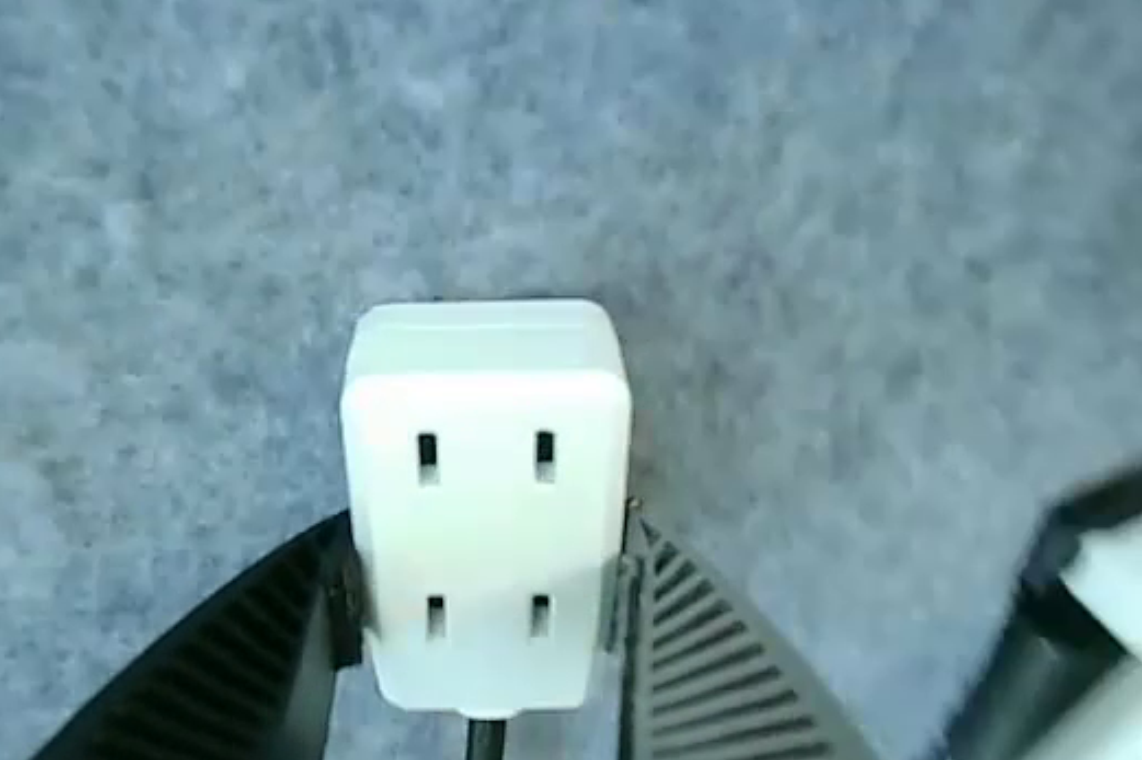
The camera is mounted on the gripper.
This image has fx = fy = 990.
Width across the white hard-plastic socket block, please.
3.1 centimetres

